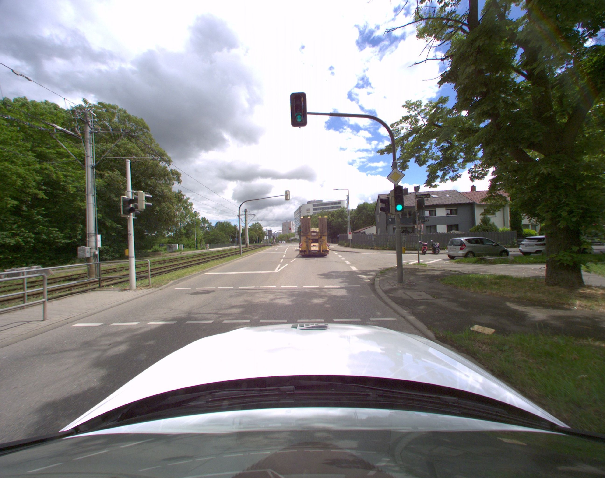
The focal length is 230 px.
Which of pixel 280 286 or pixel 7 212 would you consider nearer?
pixel 280 286

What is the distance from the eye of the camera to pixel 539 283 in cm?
551

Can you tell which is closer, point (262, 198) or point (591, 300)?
point (591, 300)

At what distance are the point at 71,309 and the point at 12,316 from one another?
923mm

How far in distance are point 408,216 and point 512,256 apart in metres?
25.5

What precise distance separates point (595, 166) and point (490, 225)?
105 feet

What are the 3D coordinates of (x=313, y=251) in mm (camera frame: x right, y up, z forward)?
(586, -1126, 19385)

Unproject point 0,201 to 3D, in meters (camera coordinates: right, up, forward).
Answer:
(-19.30, 2.27, 14.27)

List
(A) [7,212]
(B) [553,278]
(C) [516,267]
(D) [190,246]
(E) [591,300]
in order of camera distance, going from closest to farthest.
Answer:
(E) [591,300] < (B) [553,278] < (C) [516,267] < (A) [7,212] < (D) [190,246]

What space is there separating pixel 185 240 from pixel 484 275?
5299 centimetres

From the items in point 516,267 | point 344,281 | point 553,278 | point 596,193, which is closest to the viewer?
point 596,193

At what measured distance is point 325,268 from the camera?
37.6ft

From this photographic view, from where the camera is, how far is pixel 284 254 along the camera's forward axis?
25039 millimetres

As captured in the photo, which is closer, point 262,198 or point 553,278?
point 553,278

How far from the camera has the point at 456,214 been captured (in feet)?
117

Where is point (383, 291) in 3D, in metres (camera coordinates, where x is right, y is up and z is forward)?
(2.17, -1.50, 6.37)

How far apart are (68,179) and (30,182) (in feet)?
7.64

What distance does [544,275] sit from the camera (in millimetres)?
5490

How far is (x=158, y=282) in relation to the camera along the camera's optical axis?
7.77m

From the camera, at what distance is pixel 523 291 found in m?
5.07

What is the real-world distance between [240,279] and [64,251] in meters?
23.8

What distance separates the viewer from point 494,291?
525 centimetres

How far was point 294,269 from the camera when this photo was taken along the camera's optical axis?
36.9 ft
